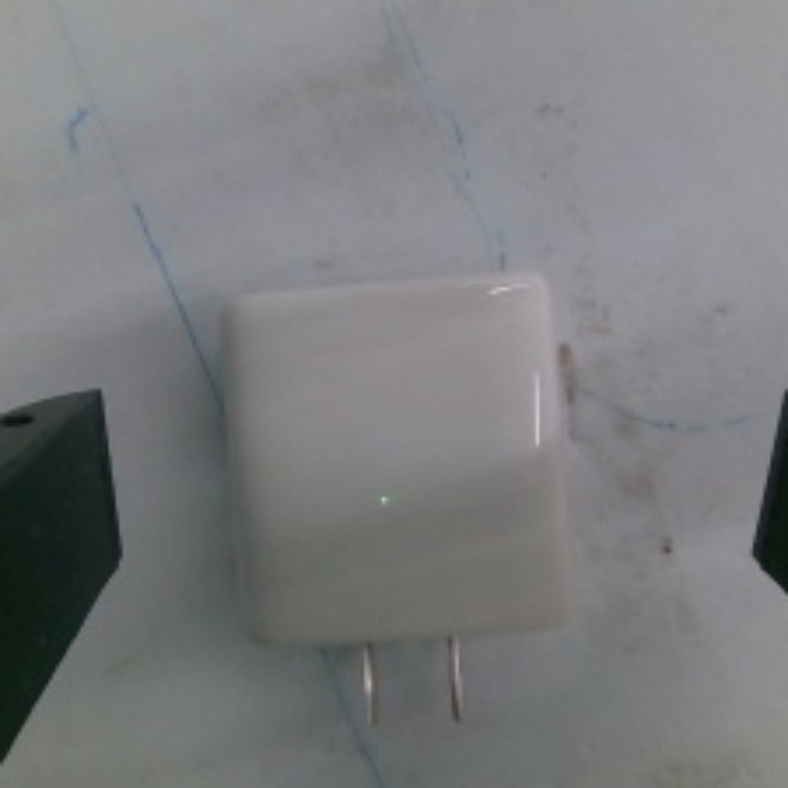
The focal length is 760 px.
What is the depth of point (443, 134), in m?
0.132
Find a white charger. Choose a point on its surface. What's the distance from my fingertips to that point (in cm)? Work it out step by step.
Where the fingertips would meet: pixel (432, 471), depth ≈ 11.4 cm
White charger: pixel (390, 376), depth ≈ 10.4 cm
Forward = object depth - fingertip depth = 10.4 - 11.4 = -1.0 cm
Right of the fingertips ≈ -0.7 cm
Down from the fingertips ≈ -1.3 cm
Total distance = sqrt(forward^2 + right^2 + down^2) = sqrt((-1.0)^2 + (-0.7)^2 + (-1.3)^2) = 1.8 cm
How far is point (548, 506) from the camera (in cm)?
10.3
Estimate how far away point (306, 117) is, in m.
0.133
